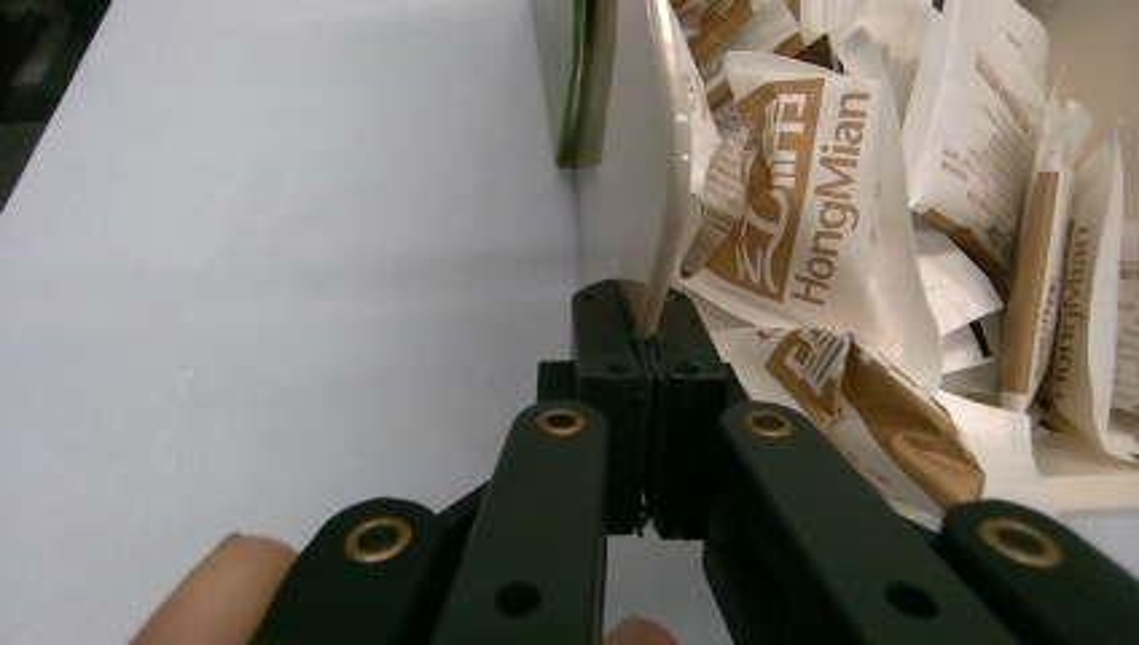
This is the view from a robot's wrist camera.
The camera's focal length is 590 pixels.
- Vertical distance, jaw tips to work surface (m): 0.05
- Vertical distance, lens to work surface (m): 0.15
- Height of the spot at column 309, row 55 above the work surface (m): 0.00
